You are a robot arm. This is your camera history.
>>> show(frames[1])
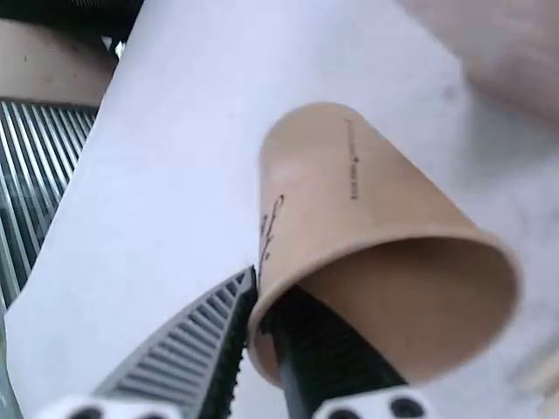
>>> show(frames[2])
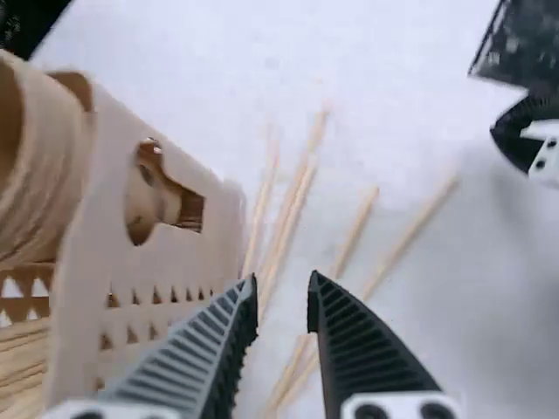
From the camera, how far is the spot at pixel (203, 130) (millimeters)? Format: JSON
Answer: {"value_mm": 309}
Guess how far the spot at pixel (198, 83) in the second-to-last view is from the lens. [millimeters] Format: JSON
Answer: {"value_mm": 287}
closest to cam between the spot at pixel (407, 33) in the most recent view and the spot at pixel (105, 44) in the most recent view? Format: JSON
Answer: {"value": "spot at pixel (407, 33) in the most recent view"}
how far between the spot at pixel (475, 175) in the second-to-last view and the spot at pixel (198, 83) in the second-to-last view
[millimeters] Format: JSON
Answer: {"value_mm": 202}
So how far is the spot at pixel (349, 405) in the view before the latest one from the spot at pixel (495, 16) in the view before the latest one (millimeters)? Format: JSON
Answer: {"value_mm": 157}
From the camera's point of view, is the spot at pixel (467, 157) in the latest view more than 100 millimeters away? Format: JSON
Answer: {"value": true}
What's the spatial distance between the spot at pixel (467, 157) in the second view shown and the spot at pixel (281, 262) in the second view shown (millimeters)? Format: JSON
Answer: {"value_mm": 138}
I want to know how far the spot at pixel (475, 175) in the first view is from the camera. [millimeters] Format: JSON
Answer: {"value_mm": 162}
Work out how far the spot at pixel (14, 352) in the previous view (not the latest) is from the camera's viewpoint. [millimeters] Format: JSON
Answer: {"value_mm": 531}
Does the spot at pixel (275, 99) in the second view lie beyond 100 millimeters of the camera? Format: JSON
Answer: {"value": true}
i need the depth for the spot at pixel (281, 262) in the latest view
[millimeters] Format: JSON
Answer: {"value_mm": 270}
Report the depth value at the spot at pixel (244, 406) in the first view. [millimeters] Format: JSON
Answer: {"value_mm": 245}
